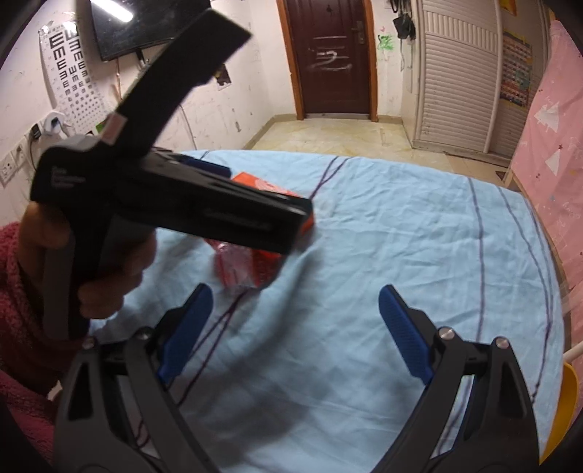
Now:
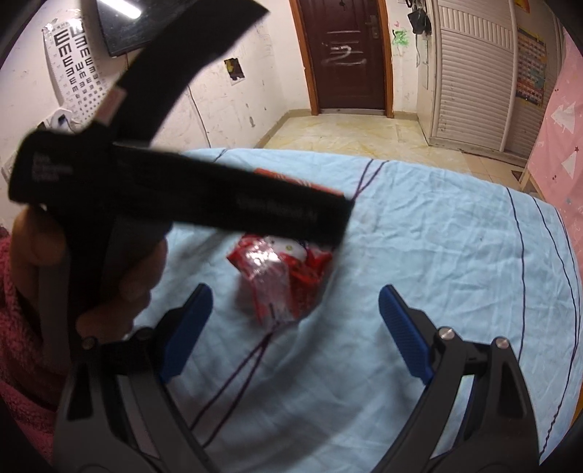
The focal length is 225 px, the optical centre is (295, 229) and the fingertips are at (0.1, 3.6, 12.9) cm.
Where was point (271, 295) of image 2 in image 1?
[234, 264]
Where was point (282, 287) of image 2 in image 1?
[245, 258]
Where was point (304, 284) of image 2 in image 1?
[265, 257]
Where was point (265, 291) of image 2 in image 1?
[230, 261]
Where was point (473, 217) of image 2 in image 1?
[429, 203]
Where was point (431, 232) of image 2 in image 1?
[385, 216]
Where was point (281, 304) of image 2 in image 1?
[244, 272]
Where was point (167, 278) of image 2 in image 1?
[156, 261]
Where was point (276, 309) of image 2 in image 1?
[239, 276]
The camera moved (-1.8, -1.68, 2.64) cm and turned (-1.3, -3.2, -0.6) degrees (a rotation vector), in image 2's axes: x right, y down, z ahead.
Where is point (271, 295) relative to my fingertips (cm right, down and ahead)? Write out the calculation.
Match in image 1: (234, 264)
Lens distortion: small
Without the rotation = (234, 264) rotated by (1.3, 3.2, 0.6) degrees = (247, 258)
Shift in y = 258 - 295 = -37 px
Pixels from centre = 258 - 229 = 29 px
Depth = (focal length × move down - pixels from centre × move ahead) / shift = (225 × (-1.68) - 29 × 2.64) / (-37) = (-378 - 76.56) / (-37) = -454.56 / (-37) = 12.3 cm
Right of the camera ≈ -1.4 cm
Down from the camera ≈ 3.8 cm
From the fingertips = (right, down, depth) - fingertips = (-1.4, 3.8, 12.3) - (0.1, 3.6, 12.9) = (-1.5, 0.2, -0.6) cm
Is that point where the fingertips would close? yes
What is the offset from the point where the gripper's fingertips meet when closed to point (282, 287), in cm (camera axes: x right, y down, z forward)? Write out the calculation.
Match in image 1: (245, 258)
Lens distortion: small
Without the rotation = (245, 258) rotated by (1.3, 3.2, 0.6) degrees = (258, 252)
Shift in y = 252 - 287 = -35 px
Pixels from centre = 252 - 229 = 23 px
Depth = (focal length × move down - pixels from centre × move ahead) / shift = (225 × (-1.68) - 23 × 2.64) / (-35) = (-378 - 60.72) / (-35) = -438.72 / (-35) = 12.5 cm
Right of the camera = (x - centre x) × depth / focal length = (282 - 295) × 12.5 / 225 = -0.7 cm
Down from the camera = (y - centre y) × depth / focal length = (287 - 229) × 12.5 / 225 = 3.2 cm
From the fingertips = (right, down, depth) - fingertips = (-0.7, 3.2, 12.5) - (0.1, 3.6, 12.9) = (-0.8, -0.4, -0.4) cm
Is that point where the fingertips would close? yes
